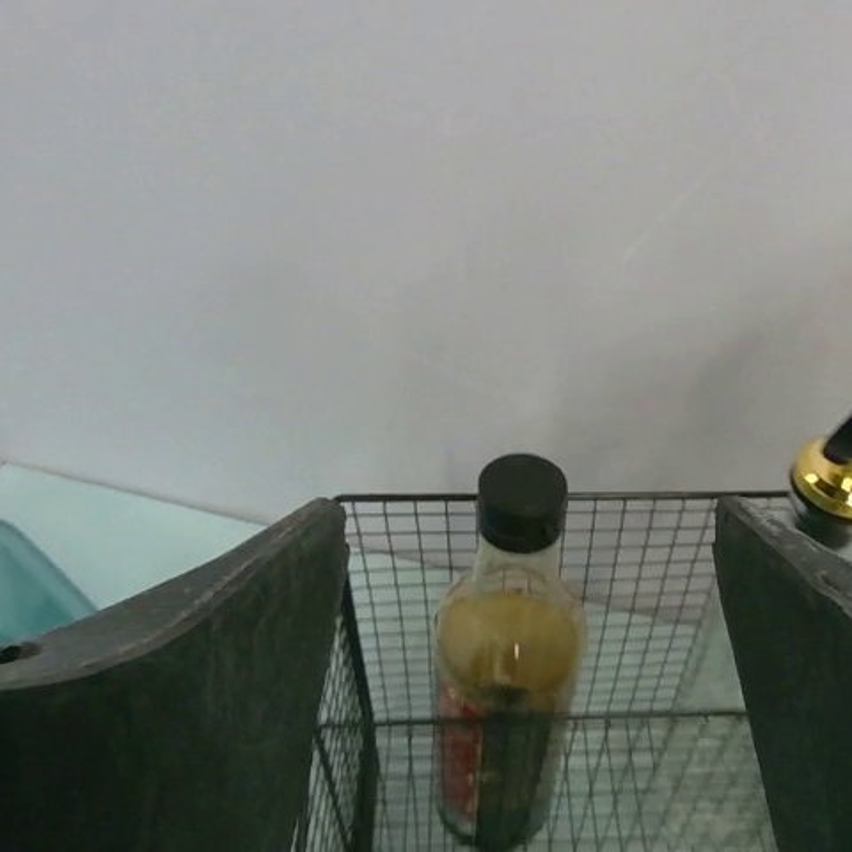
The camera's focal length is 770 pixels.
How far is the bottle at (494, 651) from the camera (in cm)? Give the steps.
True size ≈ 6.0 cm
Opposite edges: (435, 651), (583, 651)
Apparent size = 583 − 435 = 148 px
Depth = focal length × true size / apparent size = 770 × 6.0 / 148 = 31.2 cm
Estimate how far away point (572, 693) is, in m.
0.324
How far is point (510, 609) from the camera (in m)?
0.296
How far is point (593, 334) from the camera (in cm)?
43.5
